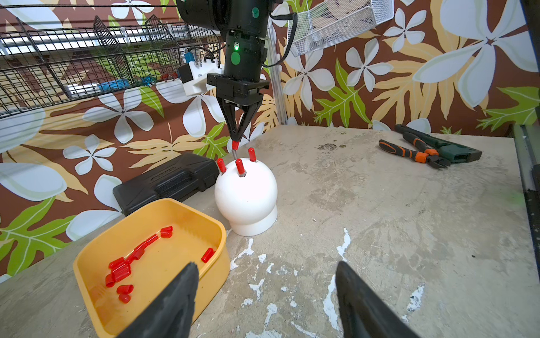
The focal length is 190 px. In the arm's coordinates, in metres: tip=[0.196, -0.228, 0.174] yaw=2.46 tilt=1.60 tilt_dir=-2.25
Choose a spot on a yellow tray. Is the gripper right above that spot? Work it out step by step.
Yellow tray: pixel (197, 233)
Going straight down, the gripper lands: below the picture
Offset right in the picture ≈ -0.162 m
Offset up in the picture ≈ 0.202 m
Picture right, in the arm's axes = (cos(yaw), sin(yaw)) = (cos(2.46), sin(2.46)) = (-0.777, 0.630)
Picture up, in the arm's axes = (-sin(yaw), cos(yaw)) = (-0.630, -0.777)
Move = offset right × picture right + offset up × picture up = -0.162 × (-0.777, 0.630) + 0.202 × (-0.630, -0.777) = (-0.001, -0.259) m
New position = tip + move = (0.196, -0.228) + (-0.001, -0.259) = (0.195, -0.487) m
Length of the move = √((-0.001)² + (-0.259)²) = 0.259 m
Lined up (within 0.02 m)? 0.259 ≥ 0.02, so no
